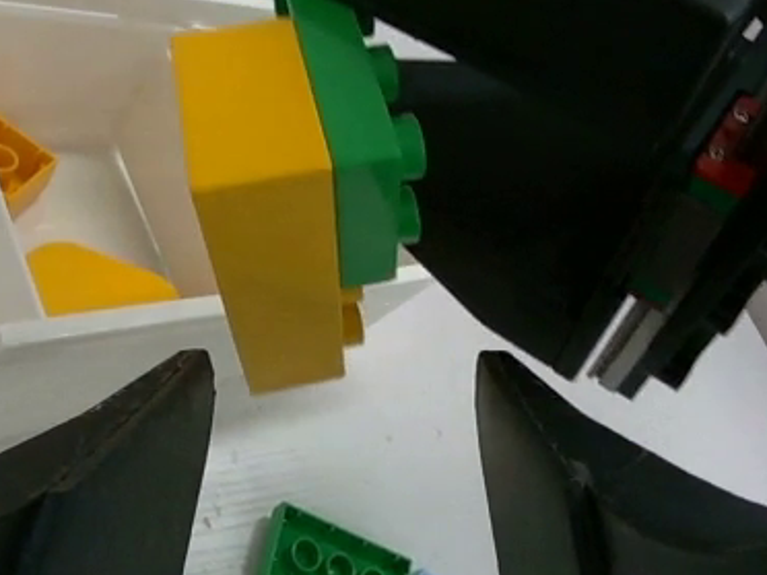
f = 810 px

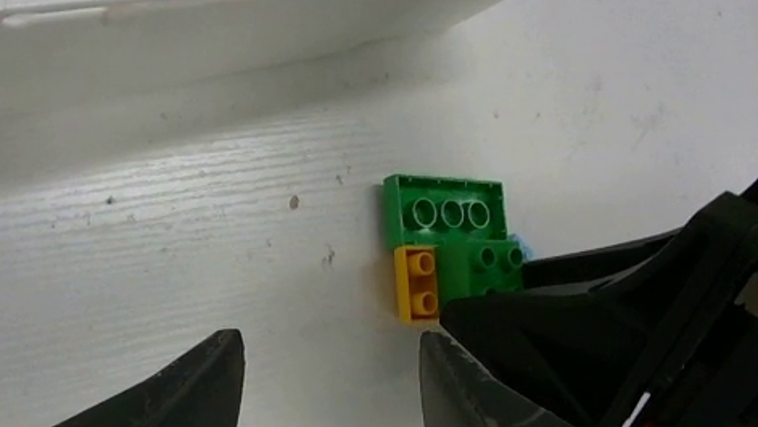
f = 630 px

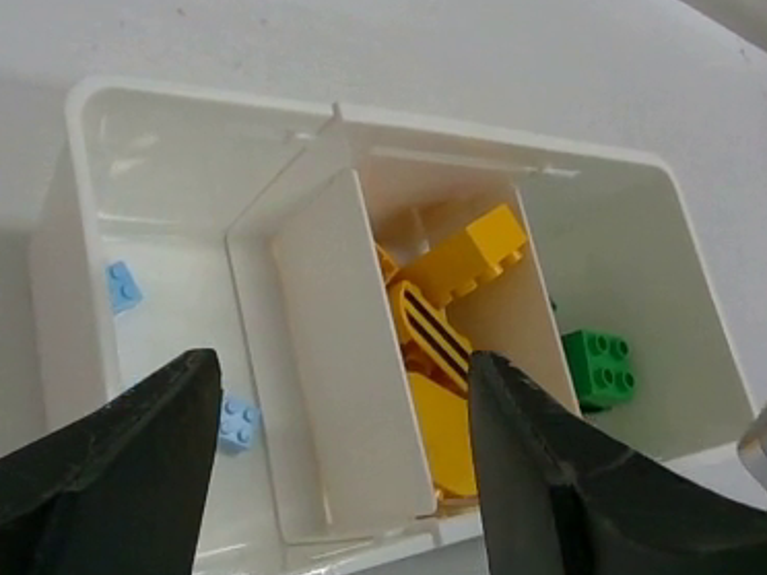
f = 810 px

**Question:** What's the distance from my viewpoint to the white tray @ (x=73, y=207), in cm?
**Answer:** 20.9 cm

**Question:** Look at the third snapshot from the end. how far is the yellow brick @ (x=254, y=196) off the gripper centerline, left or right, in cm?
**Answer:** left 1.2 cm

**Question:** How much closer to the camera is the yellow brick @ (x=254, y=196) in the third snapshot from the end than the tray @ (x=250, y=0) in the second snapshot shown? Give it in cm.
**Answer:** 5.1 cm

